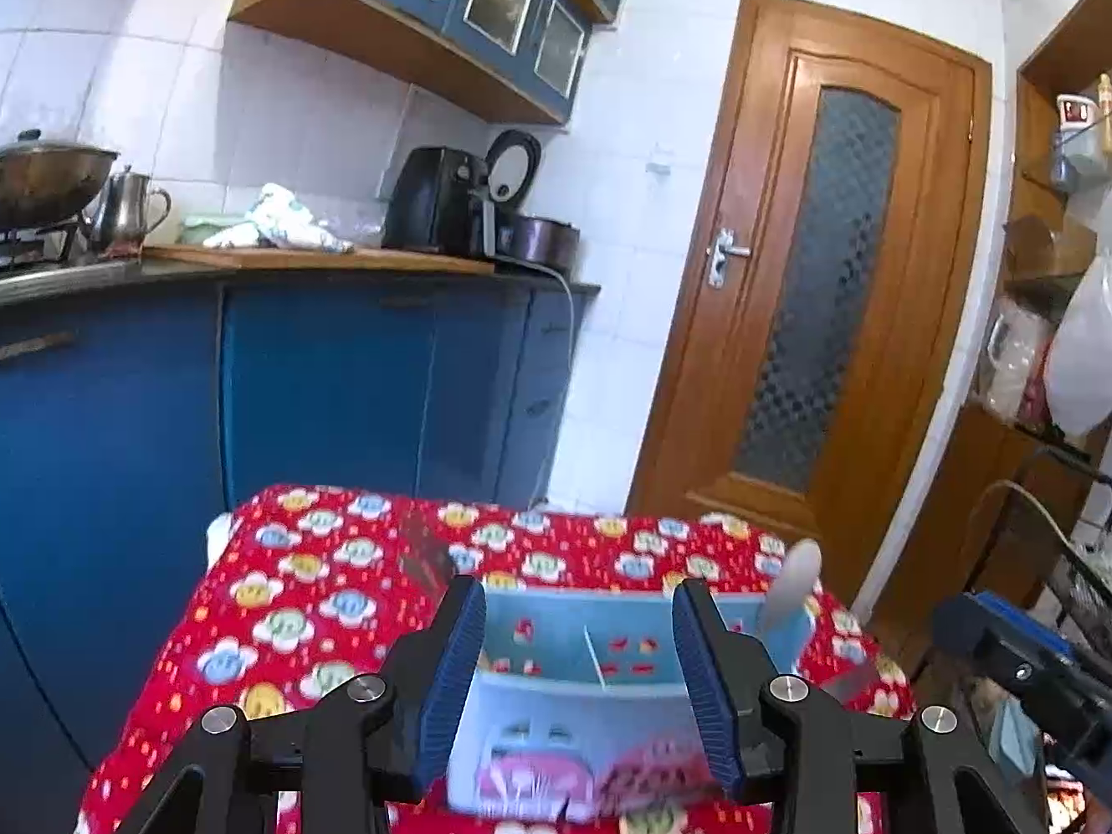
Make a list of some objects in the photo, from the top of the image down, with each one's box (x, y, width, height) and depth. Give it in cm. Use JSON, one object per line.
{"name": "black air fryer", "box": [382, 147, 104, 110], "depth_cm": 108.9}
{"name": "white plastic bag", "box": [203, 183, 150, 70], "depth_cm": 61.3}
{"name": "wooden cutting board", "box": [141, 245, 354, 30], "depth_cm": 48.8}
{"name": "light blue plastic box", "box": [448, 589, 365, 232], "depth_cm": 18.9}

